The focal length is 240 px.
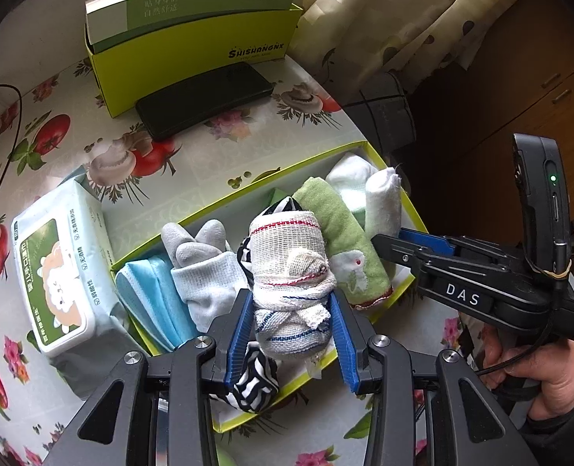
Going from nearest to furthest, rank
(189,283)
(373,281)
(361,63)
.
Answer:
(189,283)
(373,281)
(361,63)

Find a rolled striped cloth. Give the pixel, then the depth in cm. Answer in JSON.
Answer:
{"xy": [290, 270], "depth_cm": 11.1}

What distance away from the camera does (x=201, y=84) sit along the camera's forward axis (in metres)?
0.241

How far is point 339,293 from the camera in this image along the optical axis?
4.54 inches

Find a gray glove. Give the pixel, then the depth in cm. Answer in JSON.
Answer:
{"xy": [203, 264], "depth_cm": 14.9}

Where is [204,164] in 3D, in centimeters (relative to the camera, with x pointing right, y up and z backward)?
(-8.3, 6.9, -22.4)

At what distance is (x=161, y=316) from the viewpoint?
147 mm

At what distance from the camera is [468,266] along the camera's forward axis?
11.4cm

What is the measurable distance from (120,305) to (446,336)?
14.40 inches

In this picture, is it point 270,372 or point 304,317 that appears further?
point 270,372

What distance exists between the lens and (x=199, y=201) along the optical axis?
21.2cm

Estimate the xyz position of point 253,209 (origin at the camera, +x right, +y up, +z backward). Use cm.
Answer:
(-3.1, 2.1, -22.0)

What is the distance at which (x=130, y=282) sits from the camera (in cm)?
13.6

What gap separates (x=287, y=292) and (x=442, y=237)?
0.498ft

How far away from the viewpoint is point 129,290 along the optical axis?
135mm

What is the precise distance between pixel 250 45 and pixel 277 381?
1.249ft

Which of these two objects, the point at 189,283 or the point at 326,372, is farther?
the point at 326,372

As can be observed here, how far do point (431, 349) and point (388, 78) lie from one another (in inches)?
27.17

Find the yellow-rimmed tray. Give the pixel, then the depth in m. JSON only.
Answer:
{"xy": [409, 207], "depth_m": 0.246}

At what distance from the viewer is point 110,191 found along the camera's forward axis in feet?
0.614
